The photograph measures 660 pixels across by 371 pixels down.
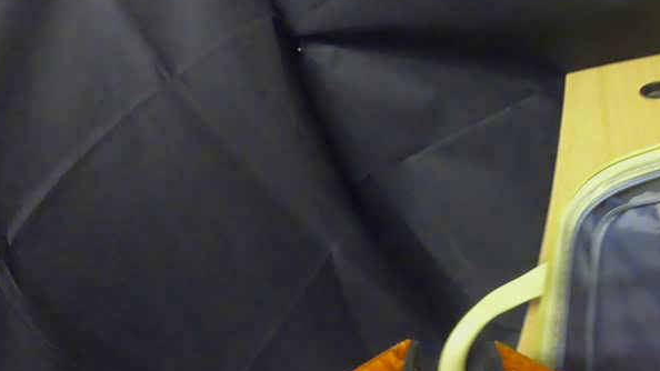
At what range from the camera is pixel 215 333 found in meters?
0.534

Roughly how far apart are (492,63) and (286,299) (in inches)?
23.61

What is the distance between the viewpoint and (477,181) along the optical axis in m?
0.684

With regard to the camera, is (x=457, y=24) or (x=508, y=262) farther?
(x=508, y=262)

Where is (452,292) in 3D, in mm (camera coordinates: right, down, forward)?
(300, 314, 828)

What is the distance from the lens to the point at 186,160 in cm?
55.3

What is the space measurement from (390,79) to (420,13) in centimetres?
16.0

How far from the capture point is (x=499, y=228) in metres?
0.718

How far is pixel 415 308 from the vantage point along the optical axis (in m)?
0.798

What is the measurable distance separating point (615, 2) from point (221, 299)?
82.6 cm

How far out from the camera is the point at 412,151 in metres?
0.744

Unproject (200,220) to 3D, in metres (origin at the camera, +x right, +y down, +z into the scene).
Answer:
(-0.217, 0.060, 0.557)

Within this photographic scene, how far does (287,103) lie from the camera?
26.33 inches

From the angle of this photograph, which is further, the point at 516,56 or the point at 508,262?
the point at 508,262

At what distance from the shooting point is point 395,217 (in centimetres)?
80.1

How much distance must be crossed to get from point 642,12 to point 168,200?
31.80 inches

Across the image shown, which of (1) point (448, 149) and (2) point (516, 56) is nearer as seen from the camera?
(2) point (516, 56)

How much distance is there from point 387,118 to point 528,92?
288 millimetres

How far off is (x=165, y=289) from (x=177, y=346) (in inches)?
4.05

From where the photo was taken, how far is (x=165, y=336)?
472mm

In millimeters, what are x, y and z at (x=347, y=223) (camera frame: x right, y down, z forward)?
(34, 89, 729)
